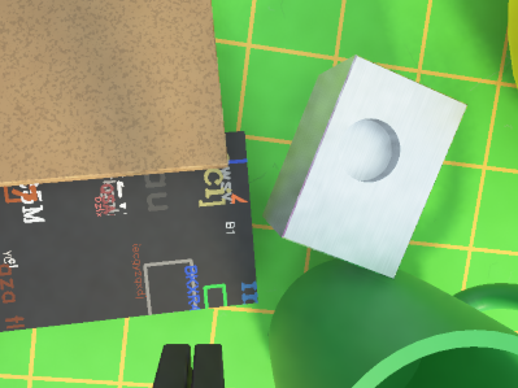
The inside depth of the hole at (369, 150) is 0.6 centimeters.
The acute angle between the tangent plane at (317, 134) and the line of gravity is 1 deg.
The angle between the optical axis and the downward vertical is 11 deg.
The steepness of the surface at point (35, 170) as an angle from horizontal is 16 deg.
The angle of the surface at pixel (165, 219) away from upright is 90 deg.
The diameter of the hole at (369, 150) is 2.1 centimeters.
